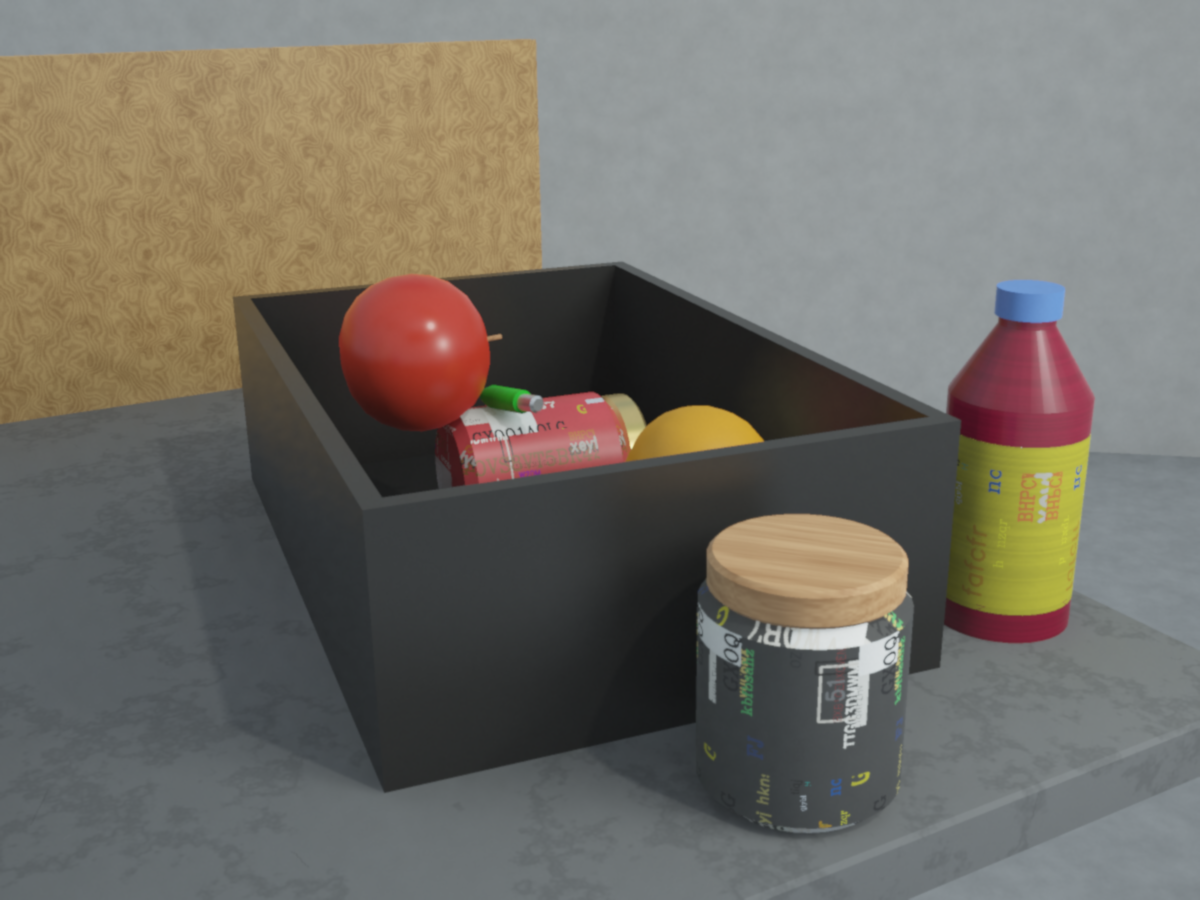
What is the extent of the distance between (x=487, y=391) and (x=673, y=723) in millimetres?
238

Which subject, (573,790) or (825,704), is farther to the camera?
(573,790)

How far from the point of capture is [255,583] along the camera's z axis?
27.65 inches

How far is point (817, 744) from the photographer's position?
0.471 m

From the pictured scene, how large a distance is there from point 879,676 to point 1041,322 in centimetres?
21.3

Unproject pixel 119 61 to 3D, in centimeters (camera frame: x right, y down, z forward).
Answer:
(-35.6, -28.8, 97.8)

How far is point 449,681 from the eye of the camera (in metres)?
0.514

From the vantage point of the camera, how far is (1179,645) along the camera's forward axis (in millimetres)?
625

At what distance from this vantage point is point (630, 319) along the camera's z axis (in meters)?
0.877

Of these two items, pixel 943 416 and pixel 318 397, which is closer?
pixel 943 416

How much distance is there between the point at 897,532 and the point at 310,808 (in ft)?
0.886

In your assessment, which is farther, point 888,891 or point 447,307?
point 447,307

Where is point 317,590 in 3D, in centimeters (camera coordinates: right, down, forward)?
(-13.4, 6.6, 62.4)

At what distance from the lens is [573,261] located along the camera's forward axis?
3.168 metres

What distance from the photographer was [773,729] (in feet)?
1.551

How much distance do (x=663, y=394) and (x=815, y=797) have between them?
40.0 cm

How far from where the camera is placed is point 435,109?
3.628ft

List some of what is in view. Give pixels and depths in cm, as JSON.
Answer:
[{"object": "bottle", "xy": [1018, 472], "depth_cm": 60.1}, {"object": "jar", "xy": [802, 671], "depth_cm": 46.2}]
